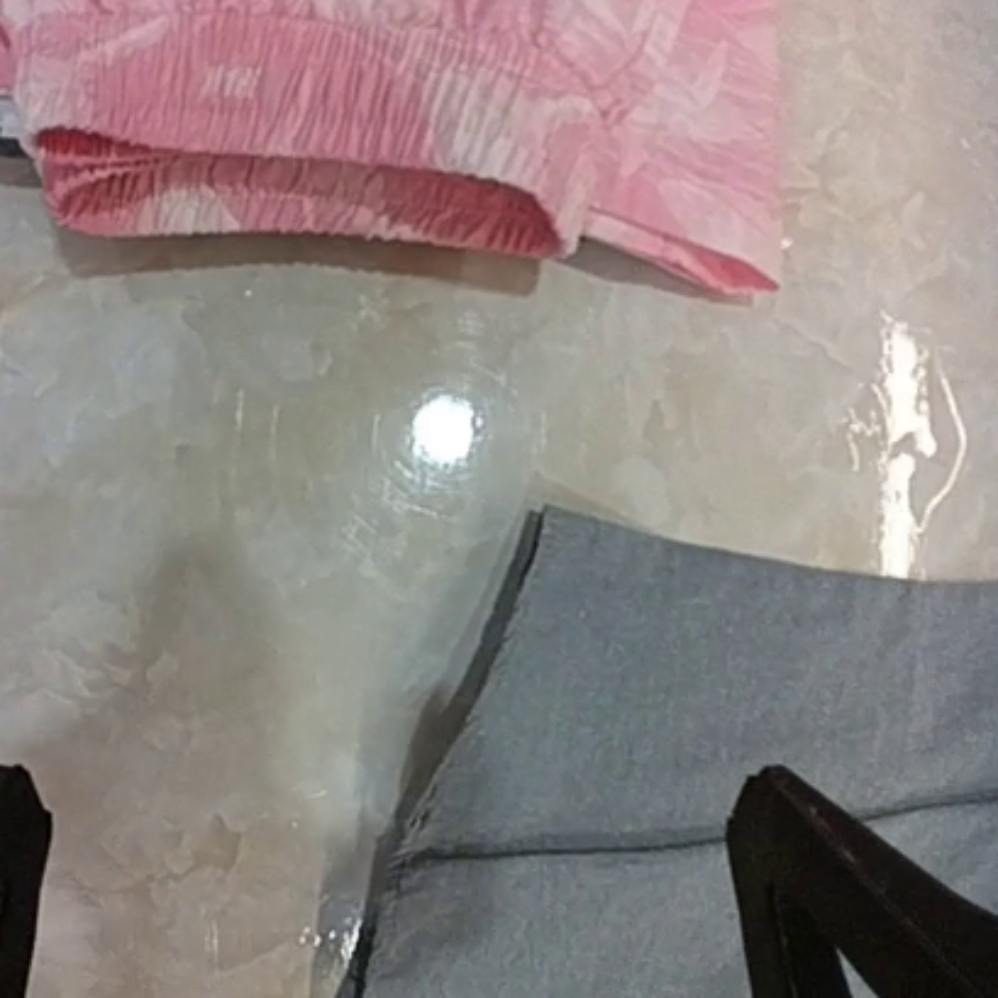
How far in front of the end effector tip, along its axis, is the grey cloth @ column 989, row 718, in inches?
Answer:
4.8 in
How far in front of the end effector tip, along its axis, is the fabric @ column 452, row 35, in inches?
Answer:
6.5 in
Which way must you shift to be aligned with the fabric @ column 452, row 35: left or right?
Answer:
Right
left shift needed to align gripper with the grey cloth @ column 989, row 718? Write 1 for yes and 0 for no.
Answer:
0
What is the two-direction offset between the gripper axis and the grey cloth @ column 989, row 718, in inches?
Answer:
Right by 9.8 in and down by 5.6 in
